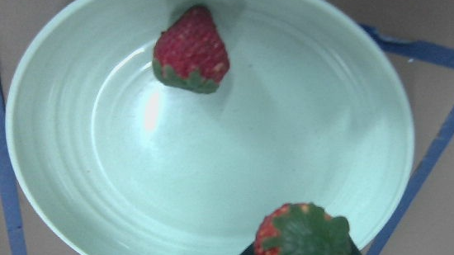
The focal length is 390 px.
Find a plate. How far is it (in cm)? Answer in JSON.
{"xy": [158, 179], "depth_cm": 21.8}
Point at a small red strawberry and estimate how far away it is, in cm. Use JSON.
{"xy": [190, 58], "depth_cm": 15.9}
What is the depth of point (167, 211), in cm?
23.0
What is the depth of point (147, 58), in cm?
17.2
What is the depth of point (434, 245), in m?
0.26
